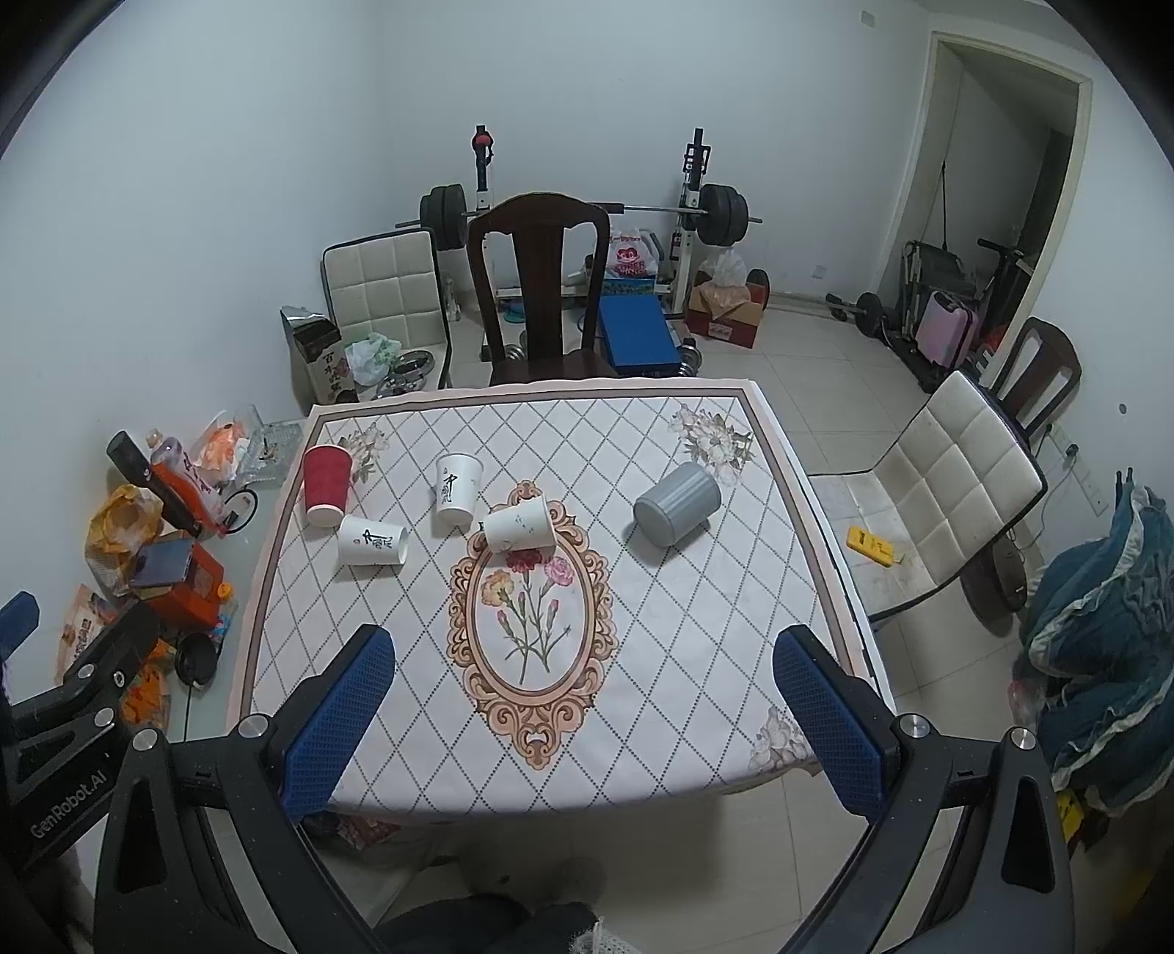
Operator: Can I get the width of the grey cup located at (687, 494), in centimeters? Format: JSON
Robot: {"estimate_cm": 7.9}
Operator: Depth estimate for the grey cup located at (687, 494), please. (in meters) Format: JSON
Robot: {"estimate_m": 0.595}
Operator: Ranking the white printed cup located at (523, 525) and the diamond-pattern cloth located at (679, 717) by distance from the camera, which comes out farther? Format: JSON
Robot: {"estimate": "white printed cup"}
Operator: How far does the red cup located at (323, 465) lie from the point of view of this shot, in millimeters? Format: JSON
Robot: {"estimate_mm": 627}
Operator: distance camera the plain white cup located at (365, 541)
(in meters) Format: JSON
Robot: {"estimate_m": 0.562}
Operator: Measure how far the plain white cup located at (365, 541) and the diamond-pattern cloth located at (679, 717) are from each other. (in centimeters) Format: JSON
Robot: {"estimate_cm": 46.4}
